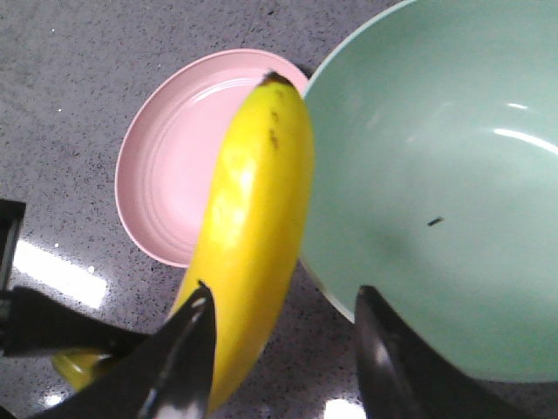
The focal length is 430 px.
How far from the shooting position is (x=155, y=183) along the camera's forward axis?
0.394m

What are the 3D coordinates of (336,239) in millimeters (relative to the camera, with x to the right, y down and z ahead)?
(32, 23, 250)

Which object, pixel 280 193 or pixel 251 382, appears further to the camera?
pixel 251 382

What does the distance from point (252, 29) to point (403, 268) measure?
27.8cm

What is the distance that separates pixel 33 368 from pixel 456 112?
1.358 ft

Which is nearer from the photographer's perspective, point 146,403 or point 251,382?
point 146,403

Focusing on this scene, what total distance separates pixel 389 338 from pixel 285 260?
70mm

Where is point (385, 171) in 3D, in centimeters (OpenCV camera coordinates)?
(7.0, -2.0, 29.1)

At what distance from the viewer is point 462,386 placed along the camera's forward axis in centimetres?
7.0

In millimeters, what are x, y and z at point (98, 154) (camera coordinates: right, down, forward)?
(-188, -47, 441)

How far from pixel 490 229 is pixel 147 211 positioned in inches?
10.81

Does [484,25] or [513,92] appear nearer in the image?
[484,25]

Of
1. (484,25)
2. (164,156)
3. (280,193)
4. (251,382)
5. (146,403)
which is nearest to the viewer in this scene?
(146,403)

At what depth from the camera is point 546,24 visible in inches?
9.03

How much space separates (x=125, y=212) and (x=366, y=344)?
12.74 inches

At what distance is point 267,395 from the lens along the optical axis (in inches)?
11.33

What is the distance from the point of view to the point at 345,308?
0.197 metres

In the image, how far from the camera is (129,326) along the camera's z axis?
353 millimetres

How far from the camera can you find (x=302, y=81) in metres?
0.339

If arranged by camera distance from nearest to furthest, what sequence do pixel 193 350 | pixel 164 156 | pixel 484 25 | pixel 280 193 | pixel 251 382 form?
pixel 193 350 → pixel 280 193 → pixel 484 25 → pixel 251 382 → pixel 164 156

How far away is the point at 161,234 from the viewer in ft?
1.197

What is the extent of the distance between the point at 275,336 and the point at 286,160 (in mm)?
194

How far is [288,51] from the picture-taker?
0.390 metres
